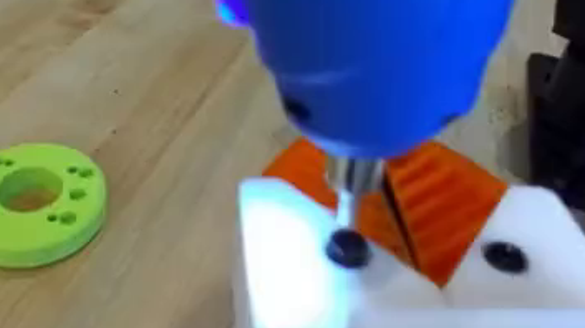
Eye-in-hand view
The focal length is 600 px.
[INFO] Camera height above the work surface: 11.3 inches
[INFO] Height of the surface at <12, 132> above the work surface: 0.0 inches
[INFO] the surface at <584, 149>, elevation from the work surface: 0.6 inches
